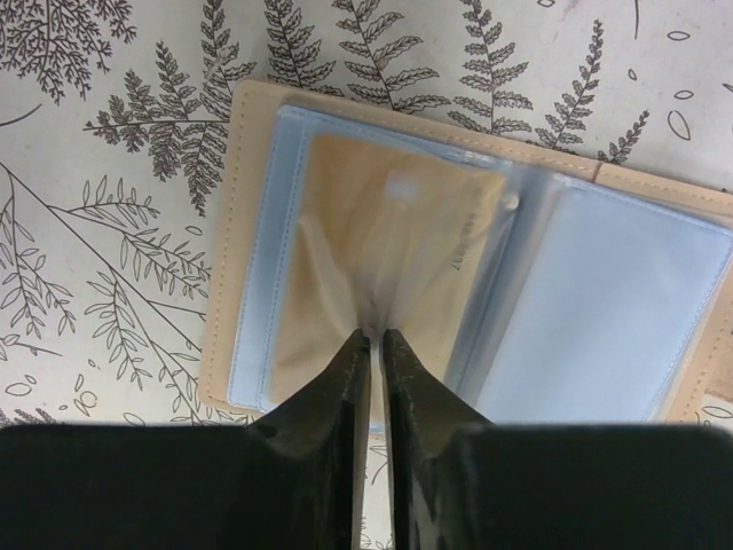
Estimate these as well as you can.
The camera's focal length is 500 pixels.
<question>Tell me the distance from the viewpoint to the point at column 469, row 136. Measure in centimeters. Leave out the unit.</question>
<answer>13.9</answer>
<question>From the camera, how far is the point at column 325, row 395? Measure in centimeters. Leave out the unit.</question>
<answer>9.4</answer>
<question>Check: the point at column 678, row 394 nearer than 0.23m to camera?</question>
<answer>yes</answer>
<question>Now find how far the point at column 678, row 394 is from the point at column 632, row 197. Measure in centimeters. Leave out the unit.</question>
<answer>6.8</answer>
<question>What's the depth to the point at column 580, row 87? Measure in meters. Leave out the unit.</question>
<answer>0.135</answer>
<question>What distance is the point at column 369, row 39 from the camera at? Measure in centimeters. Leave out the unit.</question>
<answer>13.4</answer>
